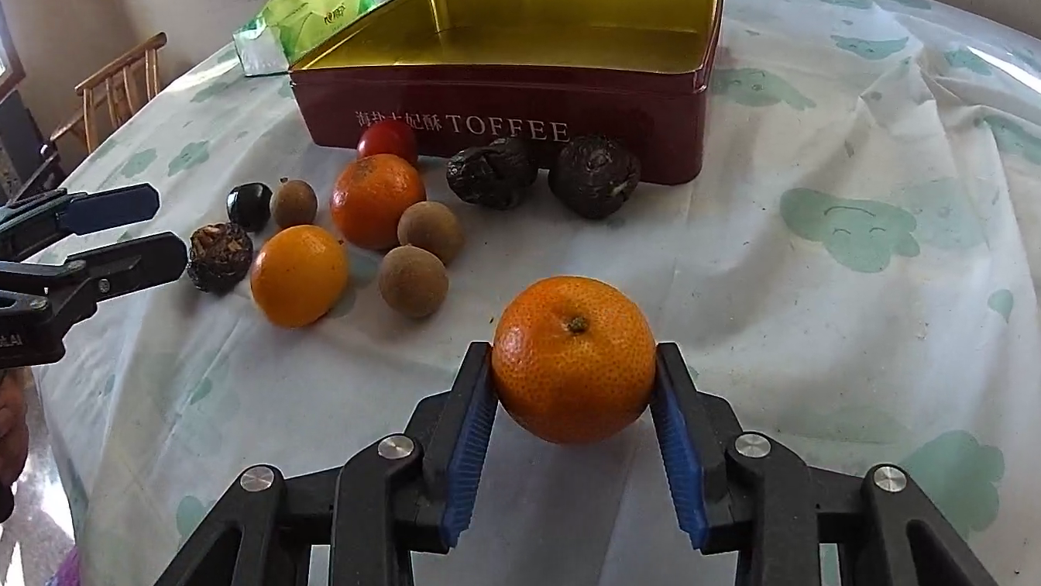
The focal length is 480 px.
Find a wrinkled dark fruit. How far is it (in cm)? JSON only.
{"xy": [595, 174], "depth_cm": 17.9}
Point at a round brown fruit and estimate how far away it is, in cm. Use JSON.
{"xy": [293, 205], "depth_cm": 19.3}
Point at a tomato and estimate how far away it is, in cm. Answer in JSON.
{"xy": [388, 135], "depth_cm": 20.9}
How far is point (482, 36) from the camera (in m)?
0.351
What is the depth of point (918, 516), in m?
0.050
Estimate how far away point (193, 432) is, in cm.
12.7
